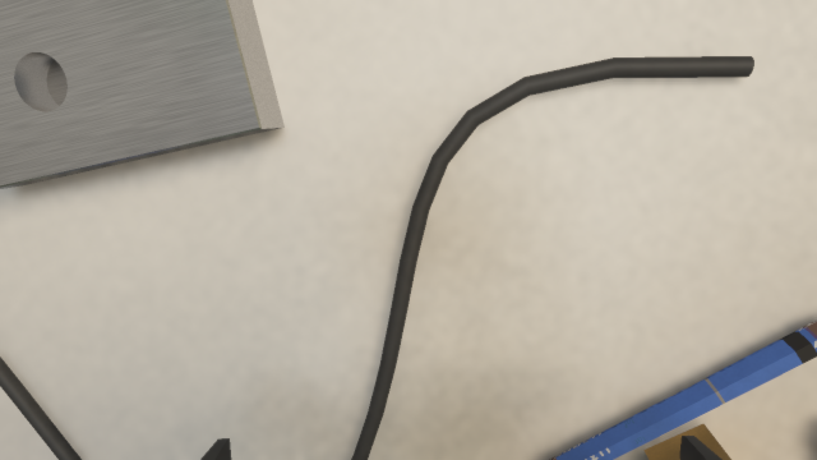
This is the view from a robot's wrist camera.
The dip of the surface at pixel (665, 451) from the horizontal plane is 90 deg.
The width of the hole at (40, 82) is 1.6 cm.
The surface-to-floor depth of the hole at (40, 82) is 1.1 cm.
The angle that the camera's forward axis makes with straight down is 14 deg.
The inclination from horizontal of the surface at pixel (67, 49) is 0 deg.
